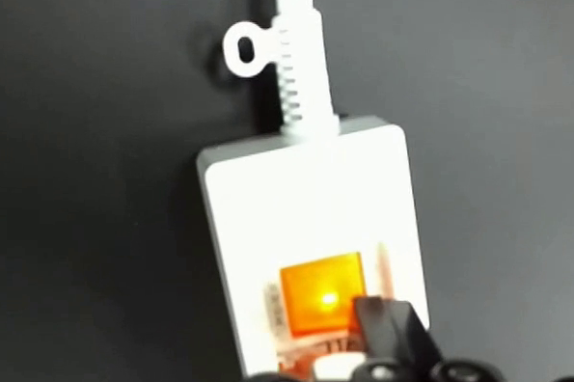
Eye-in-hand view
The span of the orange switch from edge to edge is 2.1 cm.
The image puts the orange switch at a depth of 17.7 cm.
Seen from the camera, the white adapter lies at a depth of 17.1 cm.
